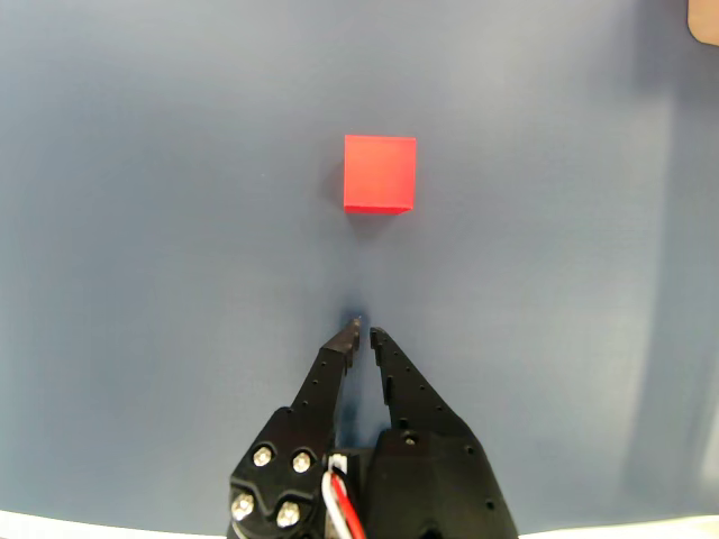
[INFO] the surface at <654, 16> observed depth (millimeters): 146
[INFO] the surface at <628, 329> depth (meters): 0.16
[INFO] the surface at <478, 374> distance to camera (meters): 0.16
